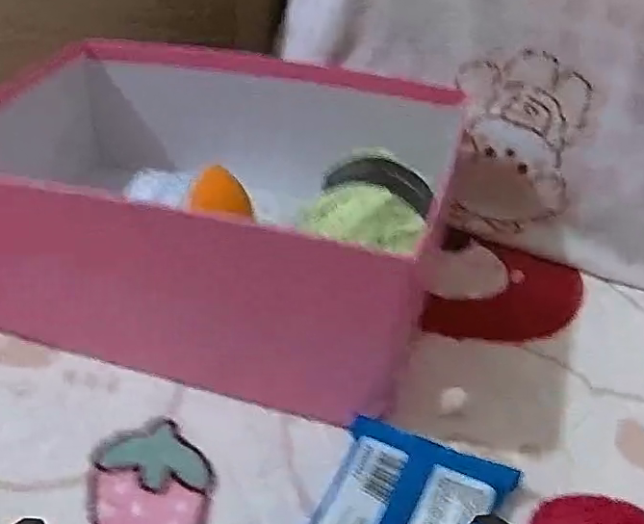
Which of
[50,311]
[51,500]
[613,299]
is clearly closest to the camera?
[51,500]

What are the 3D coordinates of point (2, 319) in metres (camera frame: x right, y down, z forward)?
(-0.190, 0.031, 0.398)

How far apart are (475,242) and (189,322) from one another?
0.797 feet

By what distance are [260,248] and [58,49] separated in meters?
0.351

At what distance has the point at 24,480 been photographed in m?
0.315

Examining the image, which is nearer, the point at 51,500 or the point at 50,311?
the point at 51,500

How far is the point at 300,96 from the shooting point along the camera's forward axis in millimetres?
491

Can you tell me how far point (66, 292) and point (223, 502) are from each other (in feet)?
0.467

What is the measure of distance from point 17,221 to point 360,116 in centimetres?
24.1

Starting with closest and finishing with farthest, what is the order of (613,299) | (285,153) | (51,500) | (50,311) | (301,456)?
(51,500), (301,456), (50,311), (613,299), (285,153)

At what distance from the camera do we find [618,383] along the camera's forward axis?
1.294ft

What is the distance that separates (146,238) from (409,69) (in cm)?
25.8

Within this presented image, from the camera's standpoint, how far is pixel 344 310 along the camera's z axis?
0.318 m

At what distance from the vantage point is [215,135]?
0.528 metres

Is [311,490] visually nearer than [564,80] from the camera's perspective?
Yes

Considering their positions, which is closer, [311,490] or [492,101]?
[311,490]

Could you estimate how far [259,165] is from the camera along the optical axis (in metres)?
0.531

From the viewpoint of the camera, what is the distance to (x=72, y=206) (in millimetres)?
330

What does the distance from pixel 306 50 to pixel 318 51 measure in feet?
0.044

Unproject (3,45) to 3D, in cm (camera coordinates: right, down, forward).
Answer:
(-27.2, -19.8, 56.5)

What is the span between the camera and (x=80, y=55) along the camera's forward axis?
1.670 feet

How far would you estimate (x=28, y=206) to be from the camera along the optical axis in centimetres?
33.8

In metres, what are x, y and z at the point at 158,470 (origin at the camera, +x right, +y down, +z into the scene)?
(-0.079, 0.100, 0.329)
